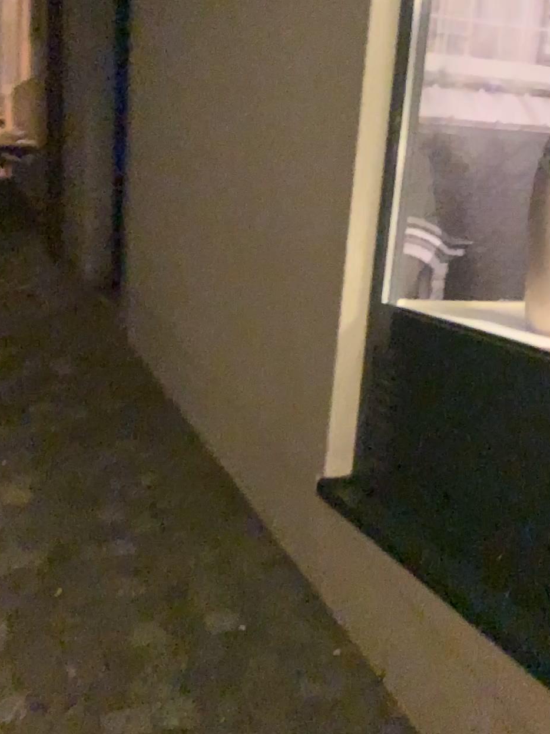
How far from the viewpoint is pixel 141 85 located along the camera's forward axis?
410 cm

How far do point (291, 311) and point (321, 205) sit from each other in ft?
1.01

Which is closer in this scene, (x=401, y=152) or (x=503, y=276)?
(x=401, y=152)

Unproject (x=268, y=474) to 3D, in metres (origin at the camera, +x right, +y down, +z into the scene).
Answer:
(-0.02, 0.31, 2.70)

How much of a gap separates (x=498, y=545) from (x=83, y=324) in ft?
10.8

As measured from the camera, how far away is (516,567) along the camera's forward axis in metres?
1.74

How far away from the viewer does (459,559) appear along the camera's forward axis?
191 centimetres

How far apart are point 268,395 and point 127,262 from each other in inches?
79.8

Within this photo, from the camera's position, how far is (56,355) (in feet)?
13.9

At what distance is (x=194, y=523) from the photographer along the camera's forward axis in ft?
9.27

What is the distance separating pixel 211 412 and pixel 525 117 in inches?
54.7

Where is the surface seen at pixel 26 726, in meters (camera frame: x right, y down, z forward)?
(-0.51, 0.73, 1.88)

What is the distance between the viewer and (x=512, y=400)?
177cm

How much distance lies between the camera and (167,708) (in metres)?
1.98

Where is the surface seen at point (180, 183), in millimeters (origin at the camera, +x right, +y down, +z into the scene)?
(-352, -685, 3515)

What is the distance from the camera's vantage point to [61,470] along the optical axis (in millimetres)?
3109

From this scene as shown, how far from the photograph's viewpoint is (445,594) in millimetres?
1889

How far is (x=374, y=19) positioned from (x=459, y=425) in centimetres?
95

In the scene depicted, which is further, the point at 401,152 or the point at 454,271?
the point at 454,271

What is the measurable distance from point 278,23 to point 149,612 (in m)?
1.63
